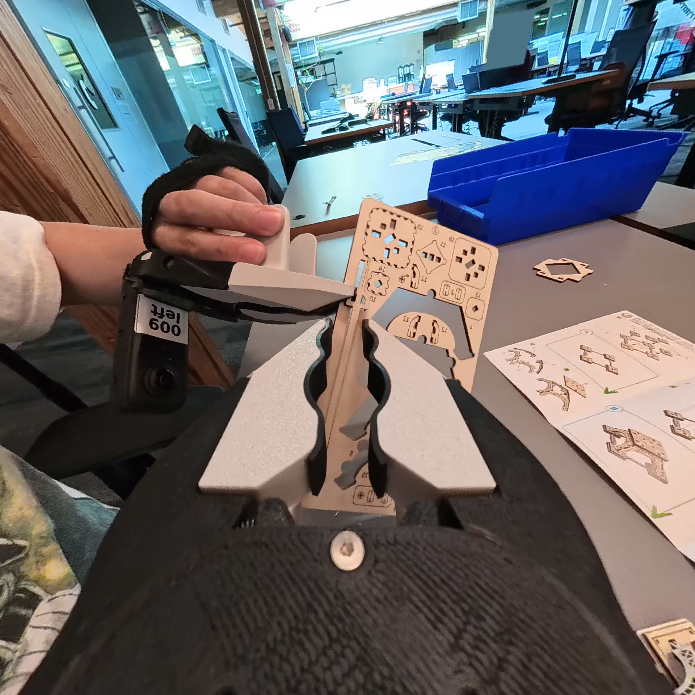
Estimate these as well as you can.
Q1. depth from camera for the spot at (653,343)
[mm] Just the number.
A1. 267

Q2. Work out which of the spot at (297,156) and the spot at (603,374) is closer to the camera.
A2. spot at (603,374)

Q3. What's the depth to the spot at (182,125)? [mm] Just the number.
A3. 4282

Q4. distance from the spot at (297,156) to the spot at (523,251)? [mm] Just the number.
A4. 3070

